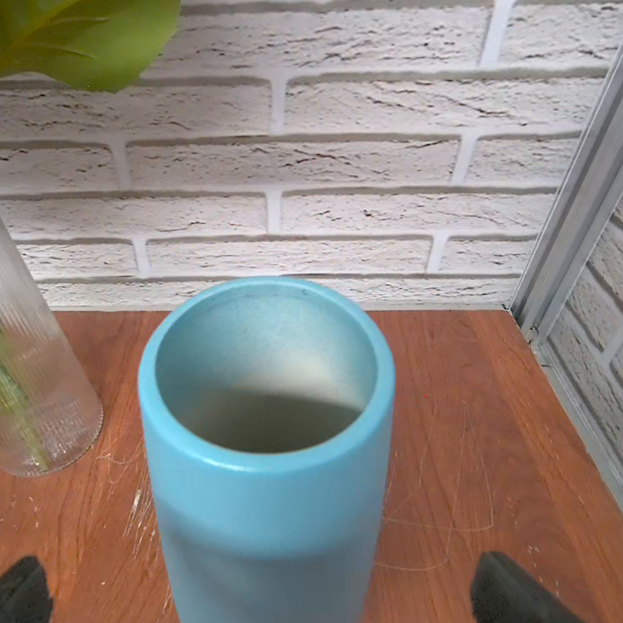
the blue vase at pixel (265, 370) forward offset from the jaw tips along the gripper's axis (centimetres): 7.5
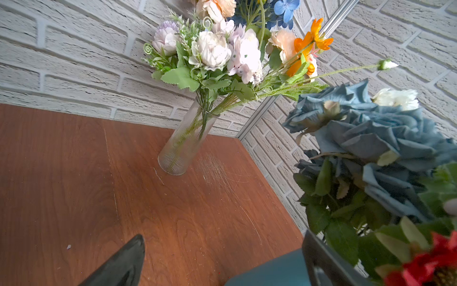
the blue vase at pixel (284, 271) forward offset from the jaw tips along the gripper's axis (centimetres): 6.9
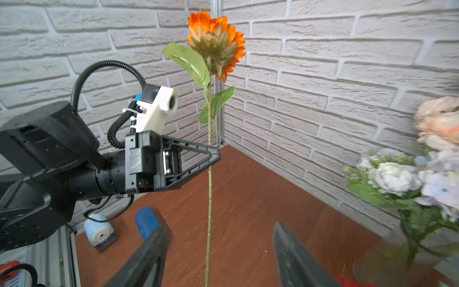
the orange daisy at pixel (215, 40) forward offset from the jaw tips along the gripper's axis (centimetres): 19.8
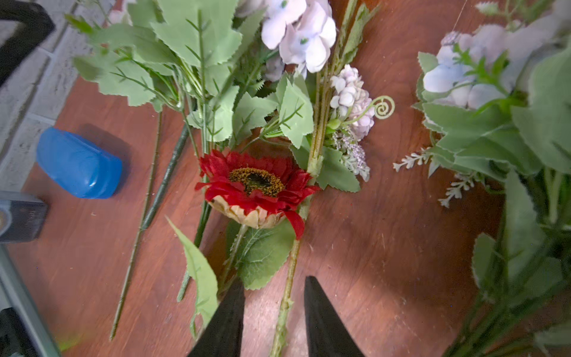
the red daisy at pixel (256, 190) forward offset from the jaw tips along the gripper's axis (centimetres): 5.6
